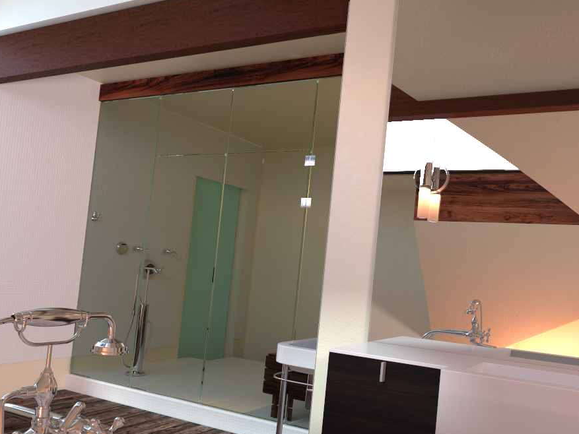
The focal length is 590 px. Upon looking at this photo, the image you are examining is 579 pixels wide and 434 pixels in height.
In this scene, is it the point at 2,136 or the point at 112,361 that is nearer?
the point at 2,136

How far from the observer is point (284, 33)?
2.80 metres

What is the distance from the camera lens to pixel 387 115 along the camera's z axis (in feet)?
7.97

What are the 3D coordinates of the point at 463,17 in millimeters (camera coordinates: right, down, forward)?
(680, -780, 2329)

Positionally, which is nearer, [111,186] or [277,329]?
[277,329]

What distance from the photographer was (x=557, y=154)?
6.73 ft

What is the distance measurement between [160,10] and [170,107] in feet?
4.35

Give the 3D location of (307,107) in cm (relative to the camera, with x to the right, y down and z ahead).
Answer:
(12, -71, 388)

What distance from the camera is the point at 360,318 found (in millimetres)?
2359

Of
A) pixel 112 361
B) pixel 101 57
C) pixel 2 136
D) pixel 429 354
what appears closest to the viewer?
pixel 429 354

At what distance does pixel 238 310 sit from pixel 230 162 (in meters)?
1.04

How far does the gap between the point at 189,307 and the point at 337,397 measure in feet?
7.72

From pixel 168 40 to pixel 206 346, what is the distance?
6.69ft

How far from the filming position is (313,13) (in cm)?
273

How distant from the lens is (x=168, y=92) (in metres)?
4.52

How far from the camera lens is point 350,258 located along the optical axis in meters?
2.41

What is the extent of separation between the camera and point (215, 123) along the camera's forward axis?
4.26 metres

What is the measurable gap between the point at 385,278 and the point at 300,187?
62.8 inches

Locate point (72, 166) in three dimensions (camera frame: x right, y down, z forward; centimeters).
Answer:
(-172, -40, 469)

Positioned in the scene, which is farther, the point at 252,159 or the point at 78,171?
the point at 78,171

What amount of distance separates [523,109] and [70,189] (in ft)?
11.9

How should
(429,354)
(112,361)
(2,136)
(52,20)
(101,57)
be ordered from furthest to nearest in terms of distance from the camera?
(112,361) > (2,136) > (52,20) > (101,57) > (429,354)

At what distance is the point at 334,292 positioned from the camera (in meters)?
2.43
